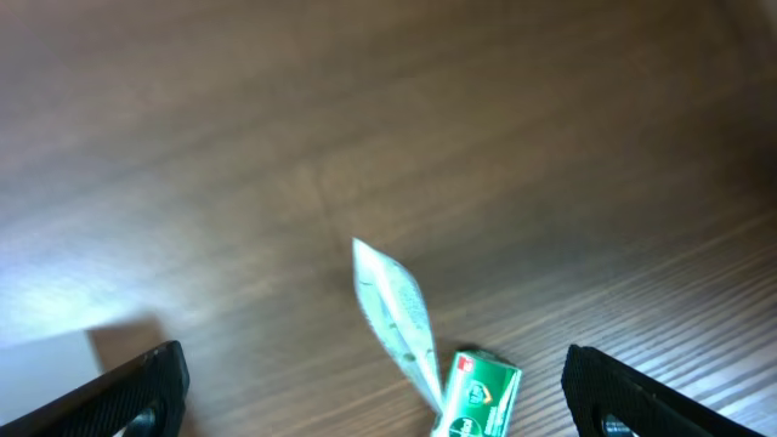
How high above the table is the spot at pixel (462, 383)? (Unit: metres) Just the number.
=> 0.027
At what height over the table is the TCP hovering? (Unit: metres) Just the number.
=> 0.266
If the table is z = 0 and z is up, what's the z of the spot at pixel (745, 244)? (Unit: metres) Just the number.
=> 0.000
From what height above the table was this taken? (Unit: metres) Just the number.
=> 0.364
